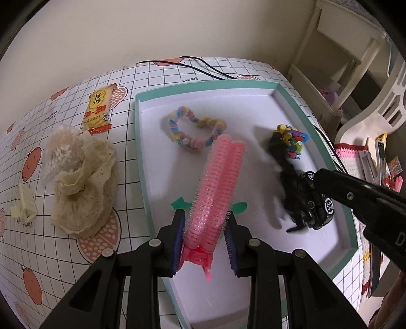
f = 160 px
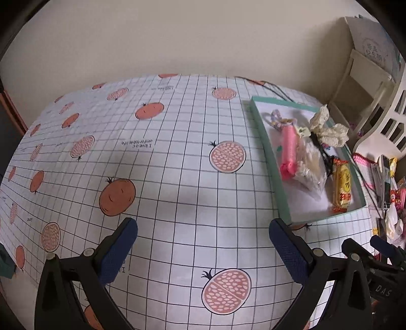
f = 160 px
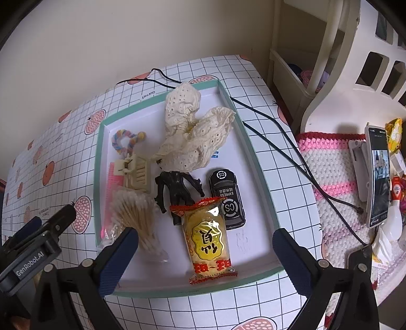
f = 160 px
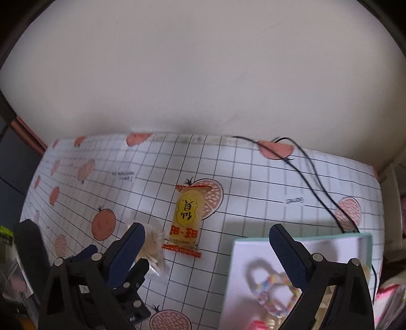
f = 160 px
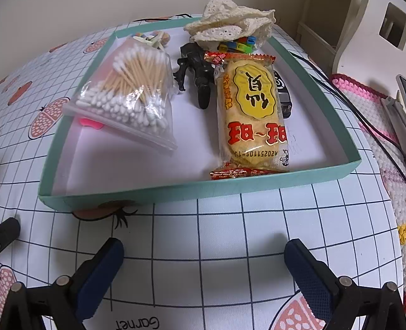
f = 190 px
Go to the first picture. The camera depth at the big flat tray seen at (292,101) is 19.9 cm.
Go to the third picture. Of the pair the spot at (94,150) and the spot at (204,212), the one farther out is the spot at (94,150).
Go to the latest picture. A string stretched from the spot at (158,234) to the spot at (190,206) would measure 2.7 cm.
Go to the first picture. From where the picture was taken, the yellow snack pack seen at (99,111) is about 16.6 cm away.
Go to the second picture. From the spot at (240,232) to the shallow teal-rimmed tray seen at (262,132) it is 19.0 cm.
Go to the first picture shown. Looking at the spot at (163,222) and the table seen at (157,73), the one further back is the table seen at (157,73).
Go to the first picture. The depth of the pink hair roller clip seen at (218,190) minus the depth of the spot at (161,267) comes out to 3.9 cm.
